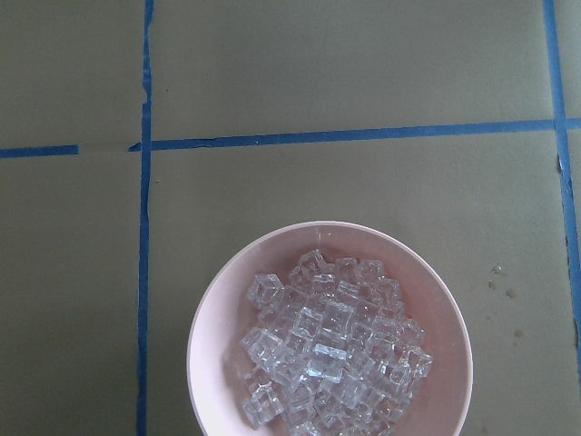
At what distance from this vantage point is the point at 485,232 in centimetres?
39.4

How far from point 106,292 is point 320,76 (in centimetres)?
30.4

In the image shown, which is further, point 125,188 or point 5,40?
point 5,40

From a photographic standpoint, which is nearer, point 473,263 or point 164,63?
point 473,263

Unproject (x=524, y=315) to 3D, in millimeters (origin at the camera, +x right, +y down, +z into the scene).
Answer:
(213, 90, 383)

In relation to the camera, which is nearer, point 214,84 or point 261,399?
point 261,399

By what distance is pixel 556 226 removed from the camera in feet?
1.276

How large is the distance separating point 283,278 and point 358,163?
0.134 meters

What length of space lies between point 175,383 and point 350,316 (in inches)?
7.31

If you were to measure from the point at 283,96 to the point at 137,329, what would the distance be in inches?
10.70

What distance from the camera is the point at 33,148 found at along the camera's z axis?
44.0 centimetres

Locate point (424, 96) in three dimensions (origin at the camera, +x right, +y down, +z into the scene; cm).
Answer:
(13.0, -11.8, 41.2)

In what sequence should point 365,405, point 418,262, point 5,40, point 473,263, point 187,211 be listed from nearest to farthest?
point 418,262, point 365,405, point 473,263, point 187,211, point 5,40

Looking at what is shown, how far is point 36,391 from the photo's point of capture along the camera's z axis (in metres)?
0.412

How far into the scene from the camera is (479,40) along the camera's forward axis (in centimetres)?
41.3

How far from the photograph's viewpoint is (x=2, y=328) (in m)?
0.422

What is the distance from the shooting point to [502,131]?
0.402 meters

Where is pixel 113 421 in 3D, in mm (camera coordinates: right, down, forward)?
(-172, 197, 402)

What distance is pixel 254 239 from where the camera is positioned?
411mm

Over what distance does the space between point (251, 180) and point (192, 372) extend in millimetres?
189

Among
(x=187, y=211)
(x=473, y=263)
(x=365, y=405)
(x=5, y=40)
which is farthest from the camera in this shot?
(x=5, y=40)

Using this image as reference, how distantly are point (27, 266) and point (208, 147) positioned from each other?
0.221 metres

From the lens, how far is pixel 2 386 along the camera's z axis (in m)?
0.415
